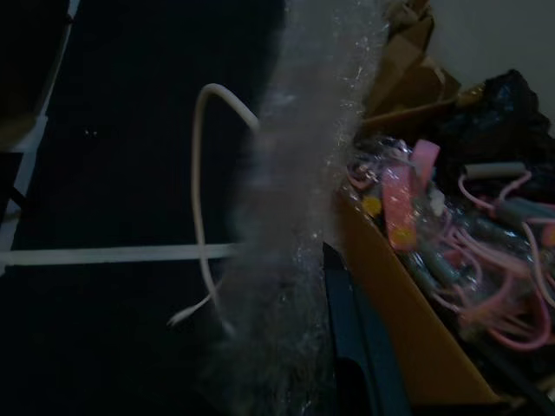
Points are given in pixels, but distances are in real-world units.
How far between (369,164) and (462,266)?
0.200 m

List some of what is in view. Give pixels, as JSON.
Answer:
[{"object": "white strap", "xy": [198, 208]}]

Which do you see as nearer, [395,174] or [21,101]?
[395,174]

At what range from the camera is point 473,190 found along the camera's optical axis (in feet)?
1.918

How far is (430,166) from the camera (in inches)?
21.57

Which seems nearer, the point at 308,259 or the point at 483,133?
the point at 308,259

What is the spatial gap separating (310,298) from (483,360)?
49.0 centimetres

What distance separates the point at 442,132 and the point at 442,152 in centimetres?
4.8

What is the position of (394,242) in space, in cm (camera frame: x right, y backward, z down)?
(17.2, -51.7, 5.6)

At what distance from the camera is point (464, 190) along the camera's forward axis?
56.9cm

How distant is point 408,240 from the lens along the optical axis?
507 millimetres

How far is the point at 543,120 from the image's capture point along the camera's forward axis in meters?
0.603

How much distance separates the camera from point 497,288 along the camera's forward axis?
475 millimetres

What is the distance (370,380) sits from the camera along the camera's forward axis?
6.9cm

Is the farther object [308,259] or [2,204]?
[2,204]

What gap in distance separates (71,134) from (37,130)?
0.080m

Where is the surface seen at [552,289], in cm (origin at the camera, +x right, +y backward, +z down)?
(36.6, -46.6, 11.4)

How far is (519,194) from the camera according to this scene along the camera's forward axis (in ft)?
1.851
